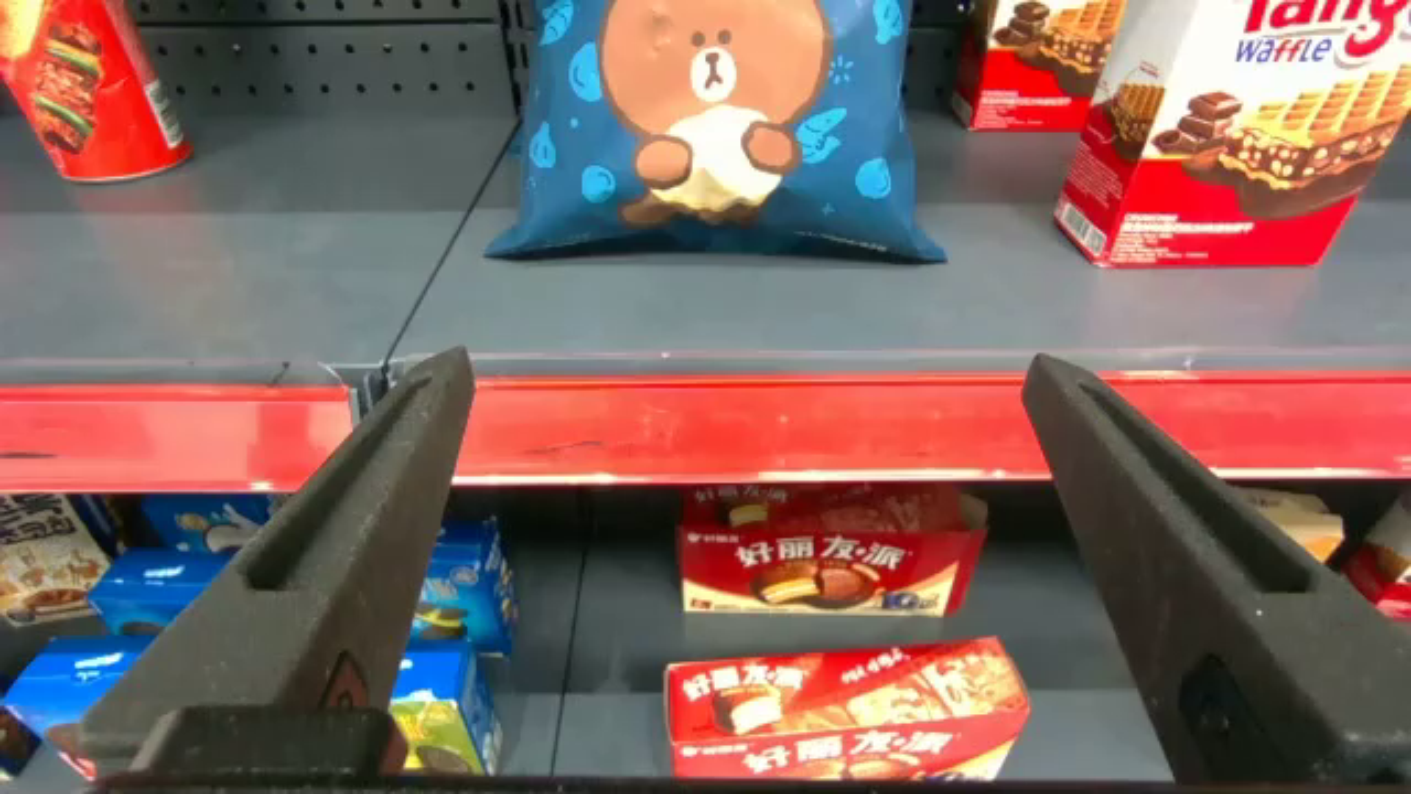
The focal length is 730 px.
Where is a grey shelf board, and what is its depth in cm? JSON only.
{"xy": [633, 312], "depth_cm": 30.0}
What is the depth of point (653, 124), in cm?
29.0
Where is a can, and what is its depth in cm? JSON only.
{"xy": [76, 67], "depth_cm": 36.5}
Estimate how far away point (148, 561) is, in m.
0.558
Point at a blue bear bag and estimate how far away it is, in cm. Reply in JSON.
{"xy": [717, 142], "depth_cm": 29.5}
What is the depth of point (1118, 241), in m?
0.318
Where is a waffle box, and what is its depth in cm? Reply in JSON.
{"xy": [1251, 100], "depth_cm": 28.1}
